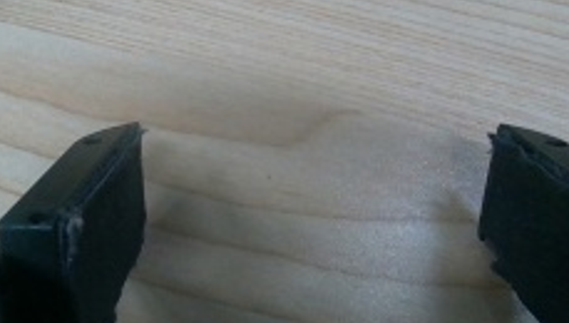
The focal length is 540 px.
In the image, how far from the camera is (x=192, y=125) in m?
0.119

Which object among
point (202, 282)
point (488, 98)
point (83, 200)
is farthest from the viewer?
point (488, 98)

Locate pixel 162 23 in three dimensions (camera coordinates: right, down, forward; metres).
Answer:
(-0.031, -0.034, 0.132)

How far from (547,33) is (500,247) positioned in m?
0.065

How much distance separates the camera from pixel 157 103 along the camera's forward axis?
0.121 metres

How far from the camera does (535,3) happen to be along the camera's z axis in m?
0.138

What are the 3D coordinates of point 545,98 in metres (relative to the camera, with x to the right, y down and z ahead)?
(0.059, -0.015, 0.125)

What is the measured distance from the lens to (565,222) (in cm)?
7.4

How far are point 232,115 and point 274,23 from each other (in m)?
0.029

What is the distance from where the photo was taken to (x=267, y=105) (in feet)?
0.400

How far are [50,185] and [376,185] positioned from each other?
0.218ft

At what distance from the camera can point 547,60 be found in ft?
0.427

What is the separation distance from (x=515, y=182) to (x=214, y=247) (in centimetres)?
5.6

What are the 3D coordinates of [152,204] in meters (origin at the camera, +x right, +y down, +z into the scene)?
(-0.027, 0.009, 0.110)

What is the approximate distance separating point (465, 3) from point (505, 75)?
0.91 inches

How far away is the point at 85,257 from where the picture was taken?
67 millimetres

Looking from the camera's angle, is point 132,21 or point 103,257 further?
point 132,21

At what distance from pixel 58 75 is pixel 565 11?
0.414 ft

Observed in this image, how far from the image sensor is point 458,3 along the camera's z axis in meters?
0.138

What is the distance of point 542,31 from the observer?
134 mm

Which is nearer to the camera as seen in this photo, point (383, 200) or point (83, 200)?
point (83, 200)

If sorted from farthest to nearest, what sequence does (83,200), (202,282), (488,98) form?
(488,98) > (202,282) > (83,200)

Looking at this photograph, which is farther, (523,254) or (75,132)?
(75,132)
